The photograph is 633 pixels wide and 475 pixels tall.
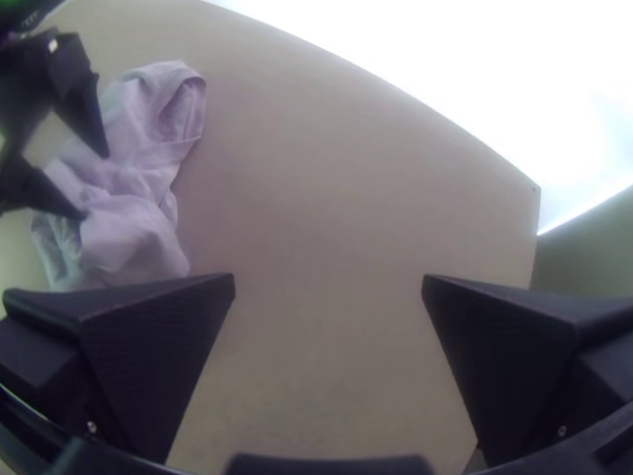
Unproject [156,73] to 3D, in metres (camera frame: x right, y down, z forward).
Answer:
(-0.233, -0.226, 0.353)

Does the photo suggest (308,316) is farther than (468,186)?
No

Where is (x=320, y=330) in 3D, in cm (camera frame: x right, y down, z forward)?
(0.4, 10.5, 33.6)

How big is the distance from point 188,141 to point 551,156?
0.79 meters

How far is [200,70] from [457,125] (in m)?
0.45

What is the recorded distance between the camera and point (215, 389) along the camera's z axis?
11.63 inches

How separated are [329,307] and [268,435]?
0.550ft

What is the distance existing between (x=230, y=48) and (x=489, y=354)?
1.811 feet

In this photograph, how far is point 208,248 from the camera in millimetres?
341

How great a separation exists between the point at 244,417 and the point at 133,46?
2.010 feet

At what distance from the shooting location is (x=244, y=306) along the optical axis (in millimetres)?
330

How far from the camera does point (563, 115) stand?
486mm

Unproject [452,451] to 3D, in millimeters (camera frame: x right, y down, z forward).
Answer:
(172, 290, 307)

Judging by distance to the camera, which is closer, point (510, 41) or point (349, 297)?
point (349, 297)

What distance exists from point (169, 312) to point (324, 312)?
0.935ft

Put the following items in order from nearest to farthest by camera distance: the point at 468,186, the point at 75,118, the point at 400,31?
the point at 75,118 < the point at 468,186 < the point at 400,31

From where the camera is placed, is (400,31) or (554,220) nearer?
(400,31)

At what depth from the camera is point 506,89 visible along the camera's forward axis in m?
0.53

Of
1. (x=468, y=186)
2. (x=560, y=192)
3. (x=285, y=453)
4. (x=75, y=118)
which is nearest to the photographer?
(x=75, y=118)

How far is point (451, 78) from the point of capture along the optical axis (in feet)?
1.95

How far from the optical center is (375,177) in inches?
16.16

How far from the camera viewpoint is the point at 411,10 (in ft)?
1.65

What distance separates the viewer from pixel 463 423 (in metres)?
0.32
